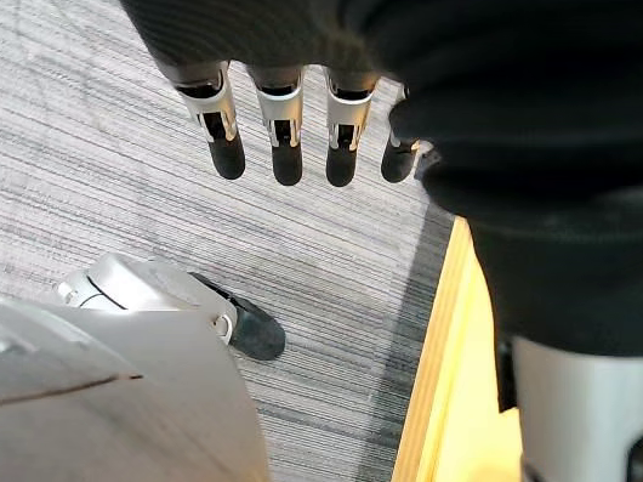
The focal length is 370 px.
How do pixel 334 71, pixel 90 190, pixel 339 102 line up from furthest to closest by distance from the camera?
pixel 90 190 → pixel 339 102 → pixel 334 71

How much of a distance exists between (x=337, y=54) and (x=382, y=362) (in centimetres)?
58.4

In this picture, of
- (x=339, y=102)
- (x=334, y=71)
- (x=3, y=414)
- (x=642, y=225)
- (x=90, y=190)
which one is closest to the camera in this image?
(x=642, y=225)

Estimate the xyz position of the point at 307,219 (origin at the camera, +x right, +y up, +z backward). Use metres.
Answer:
(-0.023, 0.037, -0.613)

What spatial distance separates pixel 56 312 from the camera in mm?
128

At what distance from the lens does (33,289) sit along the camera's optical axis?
1.603 ft

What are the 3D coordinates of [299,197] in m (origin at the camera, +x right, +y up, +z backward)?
(-0.037, 0.074, -0.617)

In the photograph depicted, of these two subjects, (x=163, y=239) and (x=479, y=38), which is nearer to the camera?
(x=479, y=38)

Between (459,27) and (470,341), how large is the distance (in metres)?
0.44

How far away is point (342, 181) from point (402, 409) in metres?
0.52

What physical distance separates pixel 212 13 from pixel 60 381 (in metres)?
0.09

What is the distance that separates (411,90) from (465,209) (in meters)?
0.02

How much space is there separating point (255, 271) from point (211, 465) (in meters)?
0.47

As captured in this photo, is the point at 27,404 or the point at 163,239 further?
the point at 163,239

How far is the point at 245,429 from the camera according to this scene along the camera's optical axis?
0.492ft

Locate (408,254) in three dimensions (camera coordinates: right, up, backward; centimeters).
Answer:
(15.4, -2.3, -65.0)

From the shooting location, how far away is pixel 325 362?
58.1cm

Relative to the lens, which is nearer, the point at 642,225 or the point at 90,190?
the point at 642,225

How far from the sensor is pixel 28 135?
51.6 centimetres

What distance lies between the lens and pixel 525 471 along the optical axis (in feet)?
0.22

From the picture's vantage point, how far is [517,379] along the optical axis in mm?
64

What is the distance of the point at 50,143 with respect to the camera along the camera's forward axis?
522 millimetres

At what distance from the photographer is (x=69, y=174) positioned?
52.3cm
